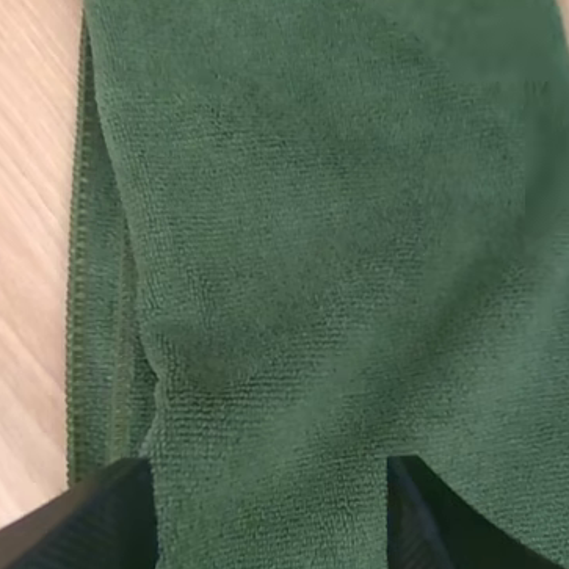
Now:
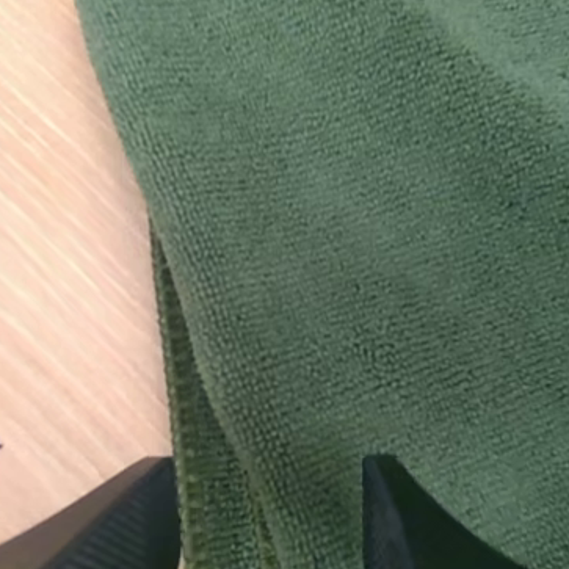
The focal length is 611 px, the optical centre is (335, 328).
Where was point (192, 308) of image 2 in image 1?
[102, 66]
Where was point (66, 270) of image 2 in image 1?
[18, 35]
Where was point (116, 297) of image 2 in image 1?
[52, 61]
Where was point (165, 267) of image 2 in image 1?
[89, 44]
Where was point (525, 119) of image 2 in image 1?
out of view
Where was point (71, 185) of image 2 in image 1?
out of view
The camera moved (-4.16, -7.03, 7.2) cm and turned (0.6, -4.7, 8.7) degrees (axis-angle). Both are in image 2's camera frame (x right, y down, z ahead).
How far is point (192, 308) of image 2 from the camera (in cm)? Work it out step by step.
Match in image 1: (102, 66)
Lens distortion: small
With the camera's turn undone = (102, 66) rotated by (-0.6, 4.7, -8.7) degrees = (124, 114)
Shift in y = 114 − 308 = -194 px
Pixels from centre = 114 − 328 = -214 px
Depth = (focal length × move down − pixels from centre × move ahead) ÷ shift = (611 × (-7.03) − (-214) × 7.2) ÷ (-194) = (-4295.33 − (-1540.8)) ÷ (-194) = -2754.53 ÷ (-194) = 14.2 cm
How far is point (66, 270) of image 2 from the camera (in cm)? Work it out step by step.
Match in image 1: (18, 35)
Lens distortion: small
With the camera's turn undone = (18, 35) rotated by (-0.6, 4.7, -8.7) degrees = (43, 100)
Shift in y = 100 − 270 = -170 px
Pixels from centre = 100 − 328 = -228 px
Depth = (focal length × move down − pixels from centre × move ahead) ÷ shift = (611 × (-7.03) − (-228) × 7.2) ÷ (-170) = (-4295.33 − (-1641.6)) ÷ (-170) = -2653.73 ÷ (-170) = 15.6 cm
